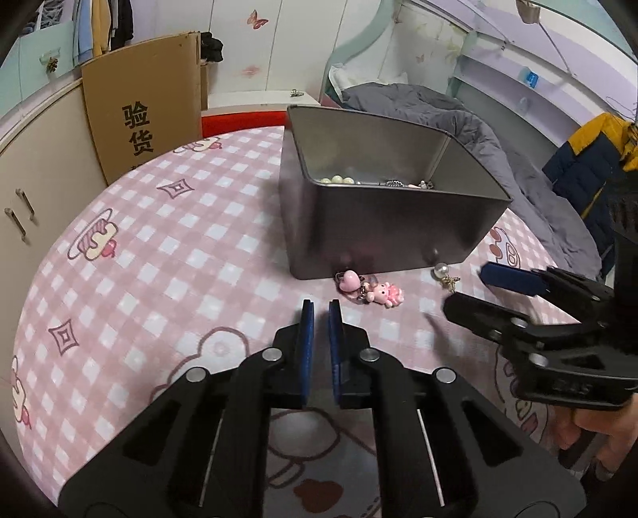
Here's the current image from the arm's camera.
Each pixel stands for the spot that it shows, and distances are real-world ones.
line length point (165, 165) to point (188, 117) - 73.7 cm.
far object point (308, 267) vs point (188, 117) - Point (188, 117).
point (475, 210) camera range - 12.3 cm.
